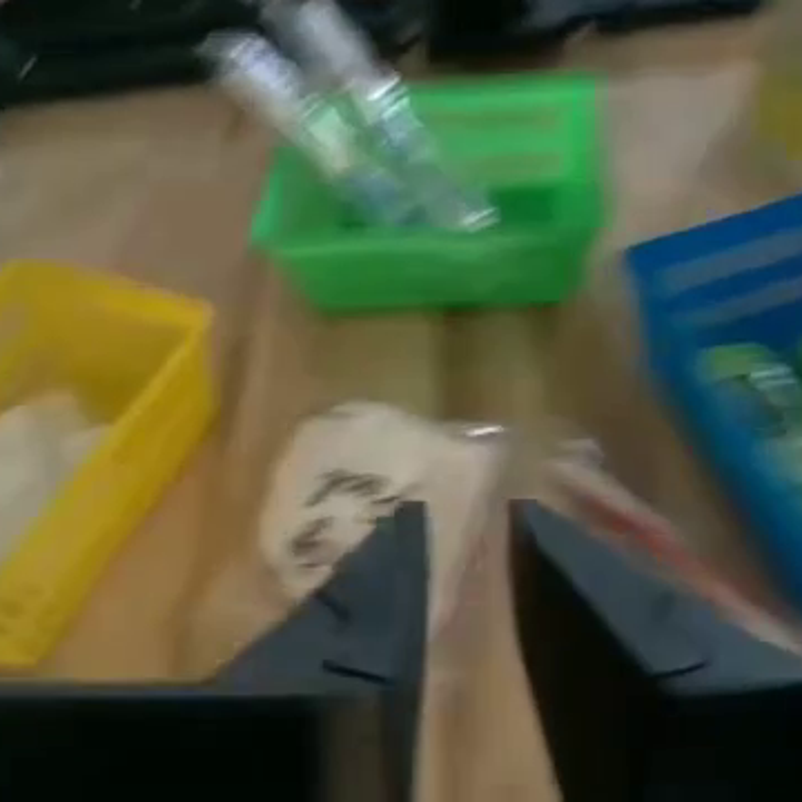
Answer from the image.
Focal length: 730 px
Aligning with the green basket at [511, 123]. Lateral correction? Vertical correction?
For the TCP to aim directly at the green basket, the required in-plane correction is 4.1 cm to the right and 5.9 cm up.
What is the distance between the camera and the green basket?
The photo places the green basket at a depth of 36.8 cm.
